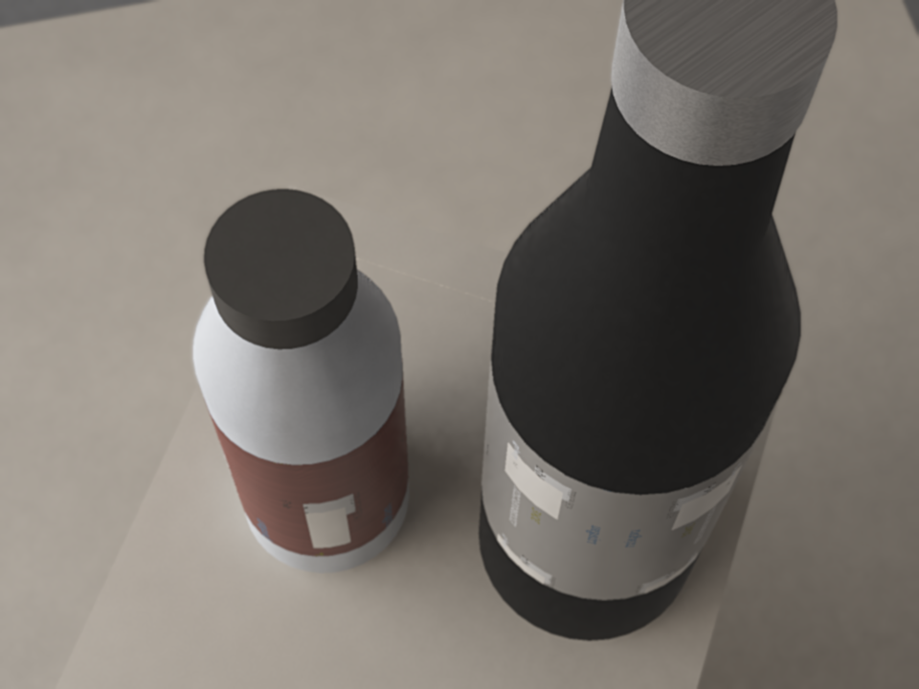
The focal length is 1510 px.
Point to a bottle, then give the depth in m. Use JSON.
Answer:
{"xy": [303, 382], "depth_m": 0.315}

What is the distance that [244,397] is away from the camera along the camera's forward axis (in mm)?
321

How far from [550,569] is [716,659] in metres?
0.471

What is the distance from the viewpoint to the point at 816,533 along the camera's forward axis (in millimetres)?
834

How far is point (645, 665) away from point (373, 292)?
5.52 inches

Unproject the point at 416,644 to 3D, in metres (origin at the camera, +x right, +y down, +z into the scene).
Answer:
(-0.011, 0.081, 0.406)

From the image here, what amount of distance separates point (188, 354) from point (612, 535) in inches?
22.97

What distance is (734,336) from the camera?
0.869 ft

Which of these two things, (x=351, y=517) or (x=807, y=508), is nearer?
(x=351, y=517)

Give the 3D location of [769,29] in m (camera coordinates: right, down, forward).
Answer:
(0.043, -0.044, 0.210)

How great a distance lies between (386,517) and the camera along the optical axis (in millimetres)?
397

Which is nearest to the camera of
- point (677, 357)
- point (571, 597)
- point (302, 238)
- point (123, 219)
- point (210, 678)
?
point (677, 357)

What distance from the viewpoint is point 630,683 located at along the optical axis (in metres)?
0.402

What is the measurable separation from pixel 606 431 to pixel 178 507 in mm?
179

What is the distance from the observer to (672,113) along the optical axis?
8.35 inches

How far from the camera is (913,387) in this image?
2.864ft

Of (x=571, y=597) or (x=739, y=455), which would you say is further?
(x=571, y=597)

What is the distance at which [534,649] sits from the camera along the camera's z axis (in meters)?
0.405
